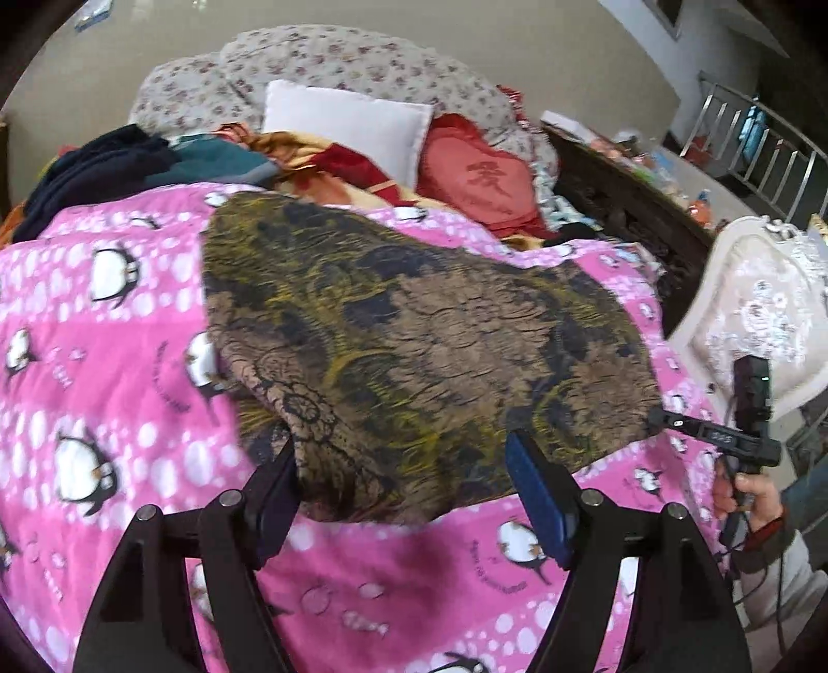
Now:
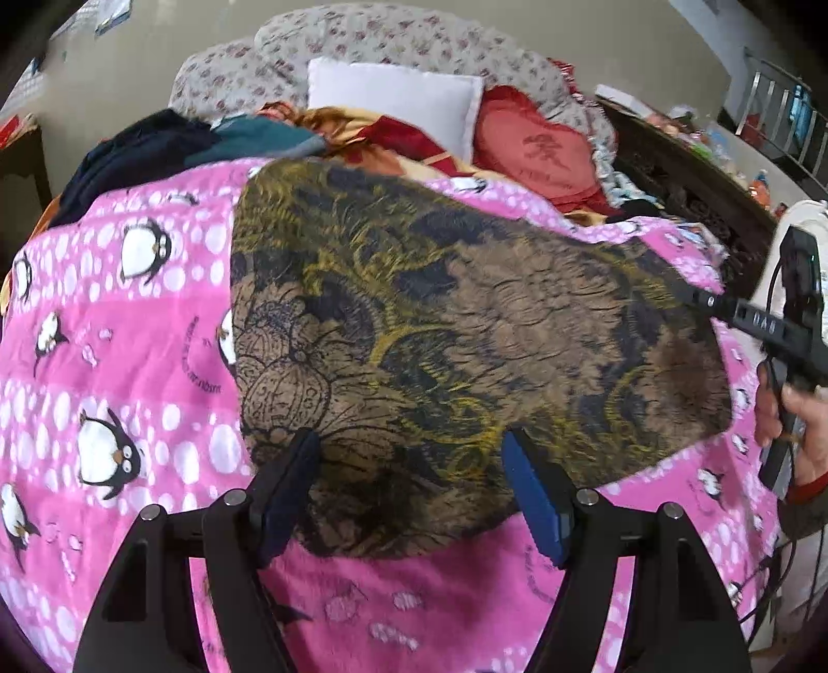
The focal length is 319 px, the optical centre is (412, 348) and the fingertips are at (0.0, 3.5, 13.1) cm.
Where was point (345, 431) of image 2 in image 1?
[307, 444]
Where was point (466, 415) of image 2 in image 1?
[406, 427]
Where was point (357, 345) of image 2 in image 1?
[313, 368]
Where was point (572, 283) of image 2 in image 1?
[503, 308]
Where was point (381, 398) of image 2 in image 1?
[334, 414]
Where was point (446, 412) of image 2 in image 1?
[389, 425]
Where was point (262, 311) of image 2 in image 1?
[227, 338]
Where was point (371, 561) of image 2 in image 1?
[338, 557]
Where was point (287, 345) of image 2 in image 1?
[251, 368]
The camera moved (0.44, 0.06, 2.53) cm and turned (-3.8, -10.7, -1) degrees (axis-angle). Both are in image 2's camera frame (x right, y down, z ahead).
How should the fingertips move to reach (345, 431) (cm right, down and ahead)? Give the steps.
Same point in image 1: (307, 444)
Lens distortion: too large to triangulate
Estimated depth: about 13.2 cm
Right of the camera: about -2.9 cm
Down from the camera: about 3.6 cm
Offset = (right, down, depth) - fingertips = (-2.9, 3.6, 13.2) - (0.0, 3.5, 13.1) = (-2.9, 0.1, 0.1) cm
Between the fingers? maybe
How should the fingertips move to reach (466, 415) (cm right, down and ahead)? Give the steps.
Same point in image 1: (406, 427)
Lens distortion: small
Corrected for the turn = (406, 427) rotated by (3.8, 10.7, 1) degrees = (465, 406)
Disparity in y = 406 - 415 = -9 px, too small to triangulate
Estimated depth: about 15.8 cm
Right of the camera = (x - centre x) * depth / focal length = (466 - 412) * 15.8 / 319 = 2.7 cm
Down from the camera = (y - centre y) * depth / focal length = (415 - 348) * 15.8 / 319 = 3.3 cm
Offset = (right, down, depth) - fingertips = (2.7, 3.3, 15.8) - (0.0, 3.5, 13.1) = (2.7, -0.2, 2.7) cm
Between the fingers? no
